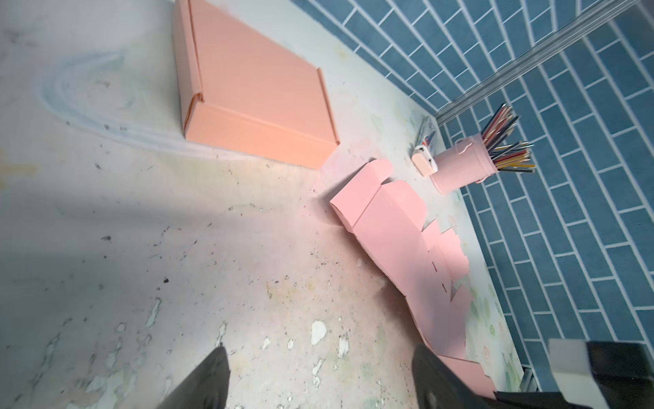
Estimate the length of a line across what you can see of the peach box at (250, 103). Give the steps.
Actual size ≈ 11.4 cm
Edges: (240, 151), (265, 37)
Size in pixels = √((265 − 240)² + (151 − 37)²) = 117 px
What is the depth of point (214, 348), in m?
0.16
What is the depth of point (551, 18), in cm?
54.2
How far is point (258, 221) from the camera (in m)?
0.21
